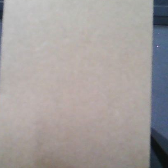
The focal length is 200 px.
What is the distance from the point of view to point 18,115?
0.253 ft

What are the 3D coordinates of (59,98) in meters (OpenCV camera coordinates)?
(-0.009, 0.006, 0.077)

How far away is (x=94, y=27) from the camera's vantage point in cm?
7.9

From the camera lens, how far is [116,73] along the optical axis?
7.8 centimetres

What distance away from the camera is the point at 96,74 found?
0.078 meters

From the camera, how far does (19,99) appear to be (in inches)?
3.04

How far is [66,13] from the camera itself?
0.257ft

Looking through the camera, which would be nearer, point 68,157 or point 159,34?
point 68,157

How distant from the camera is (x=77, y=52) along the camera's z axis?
0.078 meters

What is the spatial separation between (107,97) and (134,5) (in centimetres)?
3.7

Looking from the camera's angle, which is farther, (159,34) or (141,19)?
(159,34)

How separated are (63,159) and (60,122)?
0.045 ft

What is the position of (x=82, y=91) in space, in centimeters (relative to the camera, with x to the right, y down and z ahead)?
(0.0, 0.3, 7.8)

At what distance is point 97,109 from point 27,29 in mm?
41

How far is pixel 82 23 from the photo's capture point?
0.079 m

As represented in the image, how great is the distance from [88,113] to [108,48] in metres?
0.026

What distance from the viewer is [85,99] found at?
0.255ft

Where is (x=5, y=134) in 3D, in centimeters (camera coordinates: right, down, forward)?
(-3.0, 2.0, 7.7)

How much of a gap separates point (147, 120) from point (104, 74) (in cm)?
2.4

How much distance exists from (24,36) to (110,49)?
34mm

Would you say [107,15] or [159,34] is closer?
[107,15]
